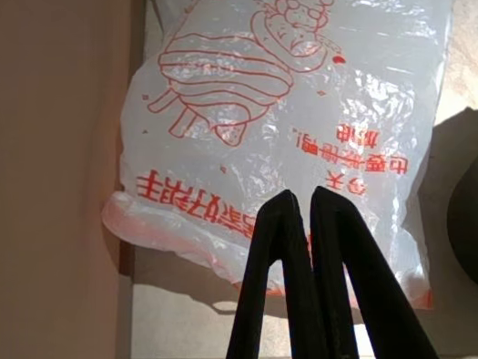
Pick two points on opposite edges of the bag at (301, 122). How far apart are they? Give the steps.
Actual span ≈ 36.5 cm
Edges: (125, 102), (429, 138)
Apparent span = sqrt((429 - 125)^2 + (138 - 102)^2) = 306 px
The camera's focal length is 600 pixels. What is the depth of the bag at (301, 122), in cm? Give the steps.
Depth = focal length * actual span / apparent span = 600 * 36.5 / 306 = 71.6 cm
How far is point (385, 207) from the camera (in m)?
0.70
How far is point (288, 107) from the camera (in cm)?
68.7
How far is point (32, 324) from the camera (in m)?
0.41
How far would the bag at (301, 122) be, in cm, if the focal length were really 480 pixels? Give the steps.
Depth = focal length * actual span / apparent span = 480 * 36.5 / 306 = 57.3 cm
